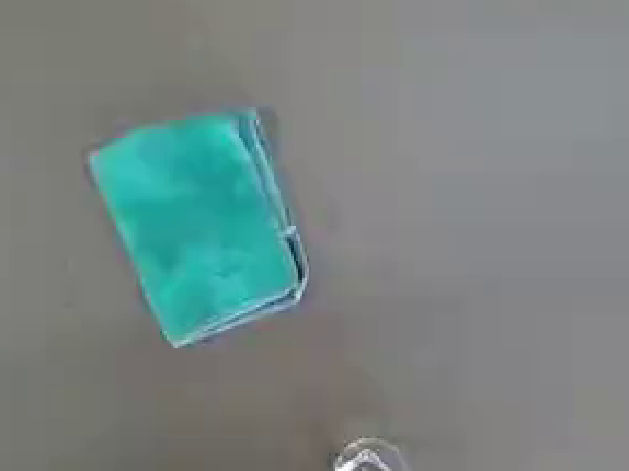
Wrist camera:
3D dist pixel column 483, row 145 to pixel column 391, row 358 = 166 mm
pixel column 5, row 305 depth (from camera) = 641 mm
pixel column 421, row 217 ↔ pixel column 5, row 305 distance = 310 mm
